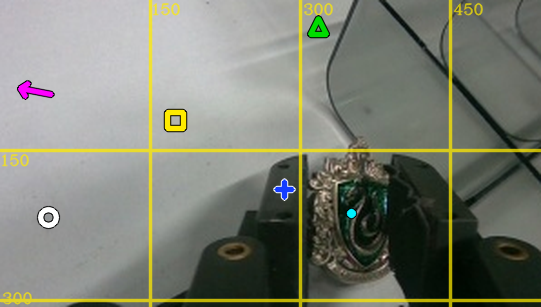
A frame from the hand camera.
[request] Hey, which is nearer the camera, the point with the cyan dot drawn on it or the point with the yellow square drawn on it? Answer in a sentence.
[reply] The point with the cyan dot drawn on it sits closer.
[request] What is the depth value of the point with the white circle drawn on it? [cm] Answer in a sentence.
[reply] That's 10.0 cm.
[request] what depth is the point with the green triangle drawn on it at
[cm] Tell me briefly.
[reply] 15.6 cm.
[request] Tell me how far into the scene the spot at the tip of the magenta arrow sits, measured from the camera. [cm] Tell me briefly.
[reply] Depth: 11.7 cm.
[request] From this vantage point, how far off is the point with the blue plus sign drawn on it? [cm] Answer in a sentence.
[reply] The camera is 8.1 cm from the point with the blue plus sign drawn on it.
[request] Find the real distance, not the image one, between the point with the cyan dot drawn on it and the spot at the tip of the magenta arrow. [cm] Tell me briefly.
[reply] approx 9.6 cm
